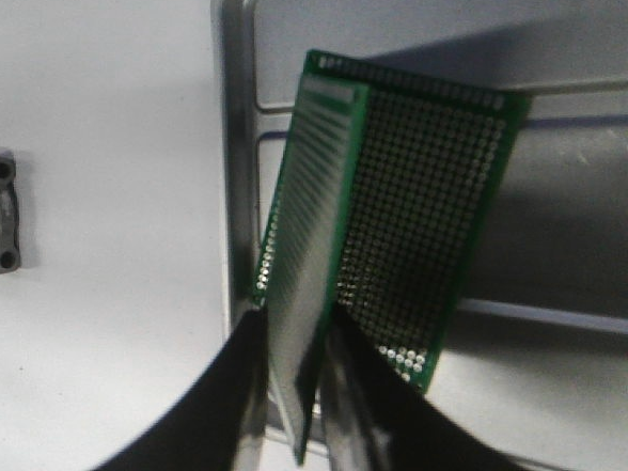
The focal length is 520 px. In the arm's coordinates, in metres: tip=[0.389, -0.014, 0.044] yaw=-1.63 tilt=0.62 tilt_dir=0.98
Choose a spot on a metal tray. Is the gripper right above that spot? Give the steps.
Metal tray: at (532, 377)
Where the gripper would land: (296, 347)
Error right in the picture ~ 0.043 m
Error up in the picture ~ -0.010 m
Picture right, in the arm's axes = (cos(yaw), sin(yaw)) = (cos(-1.63), sin(-1.63)) = (-0.059, -0.998)
Picture up, in the arm's axes = (-sin(yaw), cos(yaw)) = (0.998, -0.059)
Move = error right * picture right + error up * picture up = 0.043 * (-0.059, -0.998) + (-0.010) * (0.998, -0.059) = (-0.013, -0.042) m
Goal = tip + move = (0.389, -0.014) + (-0.013, -0.042) = (0.376, -0.056) m
Distance to move = sqrt((-0.013)**2 + (-0.042)**2) = 0.044 m
Lined up (within 0.02 m)? 0.044 >= 0.02, so no
